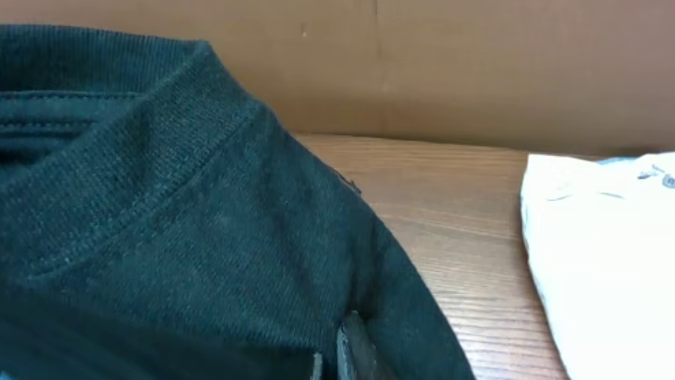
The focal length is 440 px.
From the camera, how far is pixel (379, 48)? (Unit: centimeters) It's roughly 59.0 cm from the lens.
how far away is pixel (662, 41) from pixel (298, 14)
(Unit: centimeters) 43.3 cm
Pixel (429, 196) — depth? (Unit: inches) Its depth is about 27.1 in.
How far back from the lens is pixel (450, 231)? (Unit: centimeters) Approximately 65.1 cm.
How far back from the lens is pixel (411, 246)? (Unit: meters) 0.645 m or so.
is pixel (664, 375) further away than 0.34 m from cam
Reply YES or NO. YES
